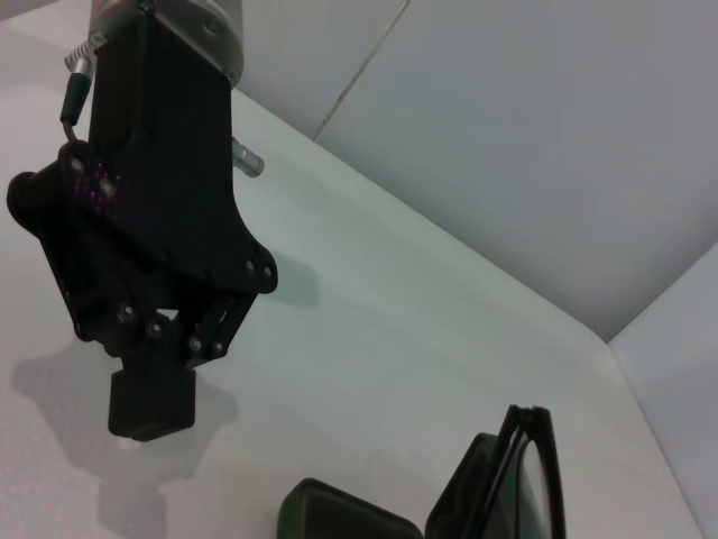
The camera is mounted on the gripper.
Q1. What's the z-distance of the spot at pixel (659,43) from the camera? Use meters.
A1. 0.67 m

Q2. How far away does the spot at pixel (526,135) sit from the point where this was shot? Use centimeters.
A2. 73 cm

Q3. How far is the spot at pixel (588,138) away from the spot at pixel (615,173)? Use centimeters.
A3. 6 cm

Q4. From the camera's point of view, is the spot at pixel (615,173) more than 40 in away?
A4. No

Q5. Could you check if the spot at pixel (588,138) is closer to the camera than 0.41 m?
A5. No

